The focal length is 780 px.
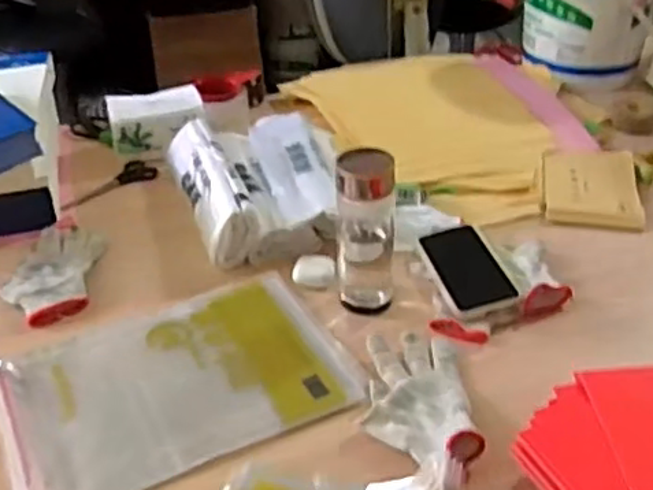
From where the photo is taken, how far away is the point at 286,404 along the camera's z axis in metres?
0.783

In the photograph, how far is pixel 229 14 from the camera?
2.768m

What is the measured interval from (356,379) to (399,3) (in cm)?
96.2

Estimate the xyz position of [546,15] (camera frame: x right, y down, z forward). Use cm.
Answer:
(38.6, -40.2, 136.2)

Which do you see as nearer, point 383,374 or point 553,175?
point 383,374

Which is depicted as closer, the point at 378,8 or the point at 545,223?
the point at 545,223

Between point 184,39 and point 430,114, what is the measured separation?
1738 mm

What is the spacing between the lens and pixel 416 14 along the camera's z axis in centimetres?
155.7

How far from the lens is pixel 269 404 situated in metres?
0.784

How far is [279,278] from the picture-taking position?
947mm

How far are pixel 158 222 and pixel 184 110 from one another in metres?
0.212

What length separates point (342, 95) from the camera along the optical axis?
1.328m

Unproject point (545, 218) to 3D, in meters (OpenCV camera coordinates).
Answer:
(0.301, -0.037, 1.068)

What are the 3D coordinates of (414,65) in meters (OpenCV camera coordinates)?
(0.159, -0.327, 1.419)

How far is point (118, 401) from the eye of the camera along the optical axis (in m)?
0.795

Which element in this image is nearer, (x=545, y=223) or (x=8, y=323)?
(x=8, y=323)

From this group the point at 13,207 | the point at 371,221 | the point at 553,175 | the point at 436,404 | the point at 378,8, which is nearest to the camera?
the point at 436,404

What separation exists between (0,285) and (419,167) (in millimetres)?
604

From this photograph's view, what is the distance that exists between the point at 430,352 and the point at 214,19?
220.1 cm

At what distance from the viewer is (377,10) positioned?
1.542 metres

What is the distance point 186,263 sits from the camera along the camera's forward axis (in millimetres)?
989

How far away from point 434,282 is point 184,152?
43.0 cm

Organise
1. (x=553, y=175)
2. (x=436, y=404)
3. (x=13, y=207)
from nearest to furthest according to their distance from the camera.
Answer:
(x=436, y=404)
(x=13, y=207)
(x=553, y=175)
